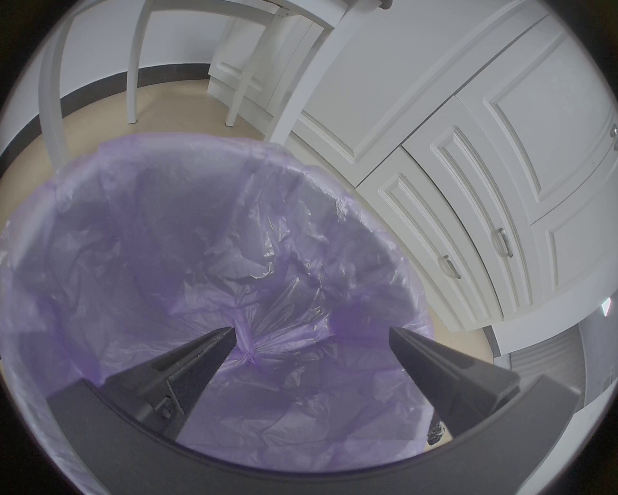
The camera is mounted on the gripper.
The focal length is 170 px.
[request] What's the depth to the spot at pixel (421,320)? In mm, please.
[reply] ~94 millimeters
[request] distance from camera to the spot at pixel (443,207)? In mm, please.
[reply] ~370 millimeters
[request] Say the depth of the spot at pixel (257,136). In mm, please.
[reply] ~506 millimeters
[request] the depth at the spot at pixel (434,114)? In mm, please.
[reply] ~258 millimeters
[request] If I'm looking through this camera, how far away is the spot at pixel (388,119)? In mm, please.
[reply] ~321 millimeters
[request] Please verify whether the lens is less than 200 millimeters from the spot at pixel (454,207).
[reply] No
